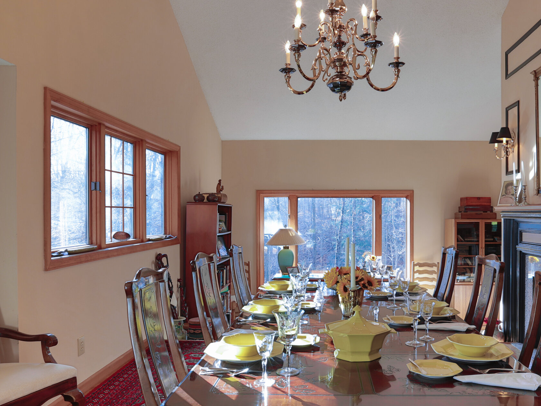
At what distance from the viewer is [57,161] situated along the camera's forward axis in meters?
3.32

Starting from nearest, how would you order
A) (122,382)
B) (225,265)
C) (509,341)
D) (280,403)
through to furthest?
(280,403) < (122,382) < (509,341) < (225,265)

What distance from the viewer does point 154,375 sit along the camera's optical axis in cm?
362

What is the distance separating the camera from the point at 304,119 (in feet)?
21.6

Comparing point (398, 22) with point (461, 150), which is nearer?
point (398, 22)

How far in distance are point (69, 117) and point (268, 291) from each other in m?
1.75

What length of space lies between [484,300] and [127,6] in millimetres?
3453

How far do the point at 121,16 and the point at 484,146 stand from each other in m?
5.00

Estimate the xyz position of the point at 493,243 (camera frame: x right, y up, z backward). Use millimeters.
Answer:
(2974, -538, -6405)

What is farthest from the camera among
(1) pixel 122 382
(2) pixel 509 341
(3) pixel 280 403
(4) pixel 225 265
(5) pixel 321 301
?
(4) pixel 225 265

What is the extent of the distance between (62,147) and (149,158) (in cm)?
156

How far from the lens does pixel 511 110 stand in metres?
4.49

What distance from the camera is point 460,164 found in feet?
22.3

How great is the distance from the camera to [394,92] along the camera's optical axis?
19.6ft

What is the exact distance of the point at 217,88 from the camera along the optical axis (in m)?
6.18

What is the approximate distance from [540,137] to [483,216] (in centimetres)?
272

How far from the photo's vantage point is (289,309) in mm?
1860

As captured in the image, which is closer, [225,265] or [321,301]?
[321,301]

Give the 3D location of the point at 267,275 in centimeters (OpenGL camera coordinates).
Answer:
(-4, -104, -717)

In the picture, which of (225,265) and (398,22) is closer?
(398,22)

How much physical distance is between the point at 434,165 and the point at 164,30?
397 cm

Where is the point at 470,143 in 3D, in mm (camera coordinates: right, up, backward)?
(2798, 837, -6789)

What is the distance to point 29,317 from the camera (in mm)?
2834
